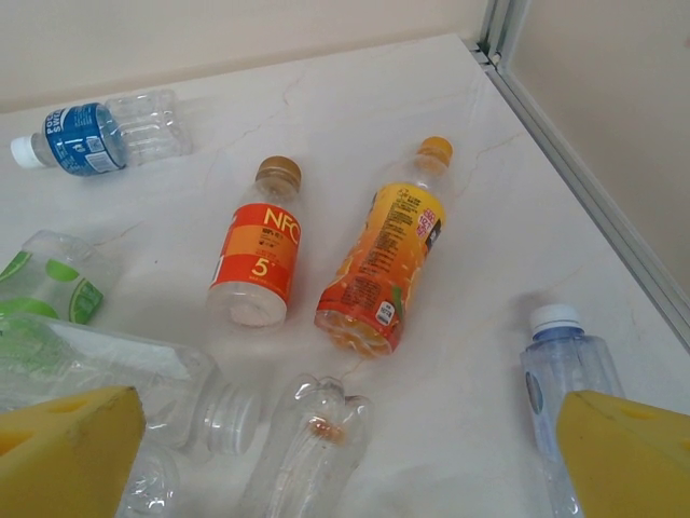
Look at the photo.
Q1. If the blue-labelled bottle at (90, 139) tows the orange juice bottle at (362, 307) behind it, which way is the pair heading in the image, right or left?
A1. left

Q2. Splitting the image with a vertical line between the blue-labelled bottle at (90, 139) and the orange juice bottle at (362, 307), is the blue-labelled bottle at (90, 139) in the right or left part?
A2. left

